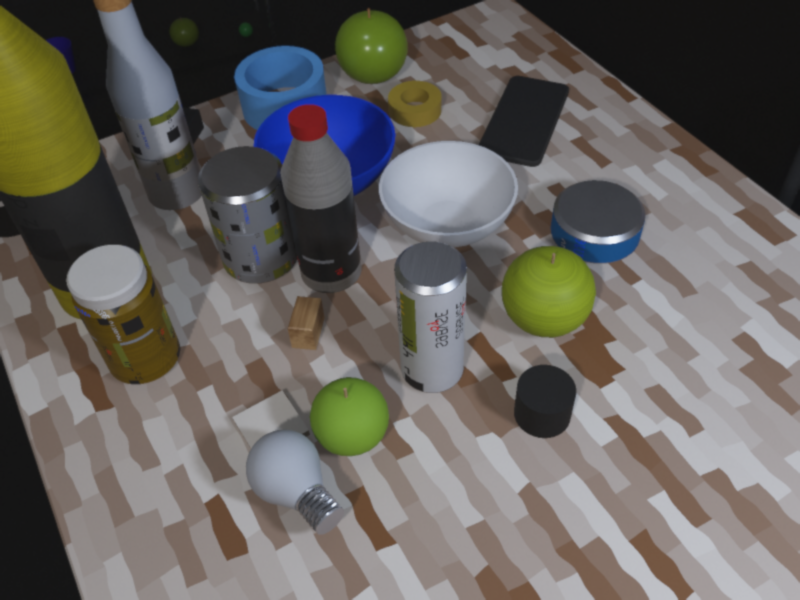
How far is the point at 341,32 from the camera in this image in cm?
92.2

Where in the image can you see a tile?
(269,419)

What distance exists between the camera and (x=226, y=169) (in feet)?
2.33

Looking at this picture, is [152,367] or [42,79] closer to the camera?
[42,79]

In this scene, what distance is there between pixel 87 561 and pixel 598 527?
37.7 centimetres

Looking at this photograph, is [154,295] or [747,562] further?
[154,295]

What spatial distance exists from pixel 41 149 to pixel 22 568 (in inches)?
41.19

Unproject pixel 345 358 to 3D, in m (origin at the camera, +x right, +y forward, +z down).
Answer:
(-0.047, 0.710, 0.051)

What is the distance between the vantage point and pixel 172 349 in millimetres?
696

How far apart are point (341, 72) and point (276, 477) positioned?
56.2 centimetres

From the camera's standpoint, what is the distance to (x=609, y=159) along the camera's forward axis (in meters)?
0.86

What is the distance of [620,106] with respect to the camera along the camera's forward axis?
36.16 inches

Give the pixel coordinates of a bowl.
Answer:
(448, 192)

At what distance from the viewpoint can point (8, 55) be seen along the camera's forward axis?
563 mm

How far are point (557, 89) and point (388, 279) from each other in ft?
1.09

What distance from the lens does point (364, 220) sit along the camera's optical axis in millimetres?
818

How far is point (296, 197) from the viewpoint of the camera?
0.67 meters

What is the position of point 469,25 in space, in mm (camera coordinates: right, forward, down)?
(88, 1035, -347)
